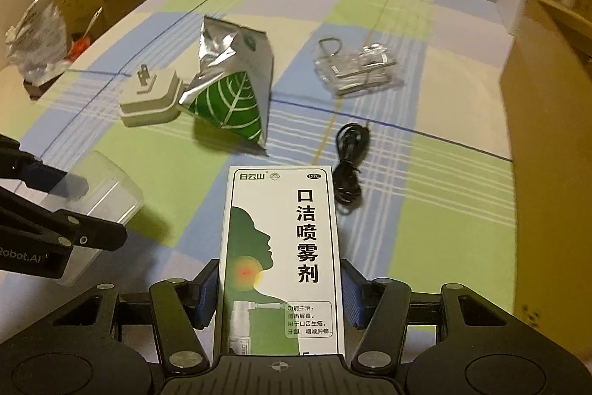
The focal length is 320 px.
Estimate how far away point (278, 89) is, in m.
0.32
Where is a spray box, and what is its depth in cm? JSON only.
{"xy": [281, 290], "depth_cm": 12.3}
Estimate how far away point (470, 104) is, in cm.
29.5
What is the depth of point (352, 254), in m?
0.21
